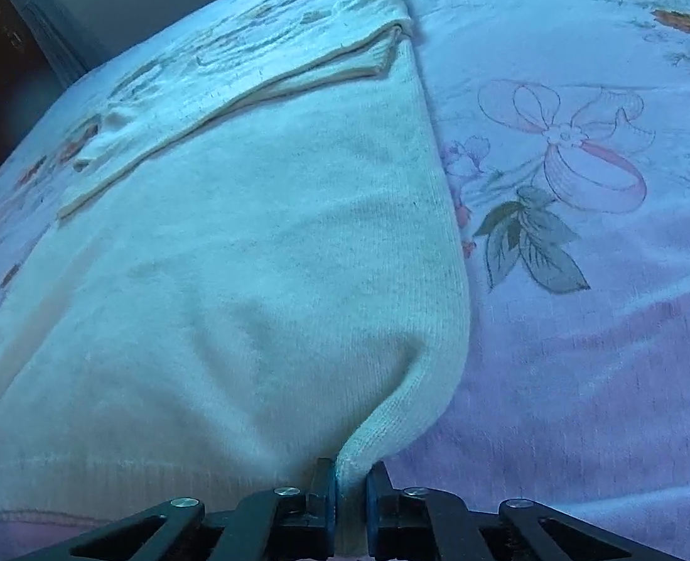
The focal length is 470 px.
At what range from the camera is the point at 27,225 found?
47.9cm

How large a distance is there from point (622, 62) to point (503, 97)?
9.6 cm

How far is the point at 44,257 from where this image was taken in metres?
0.35

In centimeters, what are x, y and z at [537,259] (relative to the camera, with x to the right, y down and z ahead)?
(7.3, -1.0, 17.0)

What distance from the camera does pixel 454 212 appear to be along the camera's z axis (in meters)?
0.20

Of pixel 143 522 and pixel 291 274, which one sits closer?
pixel 143 522

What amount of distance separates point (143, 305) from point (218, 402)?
9.3 centimetres

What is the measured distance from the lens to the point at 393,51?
0.35 meters

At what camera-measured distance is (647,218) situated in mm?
161

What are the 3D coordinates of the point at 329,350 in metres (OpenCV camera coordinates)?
(-0.006, 0.026, 0.172)

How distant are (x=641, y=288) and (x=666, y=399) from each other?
0.142ft

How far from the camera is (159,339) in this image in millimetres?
209

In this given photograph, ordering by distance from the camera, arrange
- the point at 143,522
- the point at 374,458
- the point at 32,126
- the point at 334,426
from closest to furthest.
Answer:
the point at 143,522 < the point at 374,458 < the point at 334,426 < the point at 32,126

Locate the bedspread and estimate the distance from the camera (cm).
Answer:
(632, 299), 14.3 cm

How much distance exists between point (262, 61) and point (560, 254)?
391mm

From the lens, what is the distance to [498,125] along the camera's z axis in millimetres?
234

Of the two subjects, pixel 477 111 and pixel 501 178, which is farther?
pixel 477 111

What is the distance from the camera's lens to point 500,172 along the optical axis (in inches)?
8.22
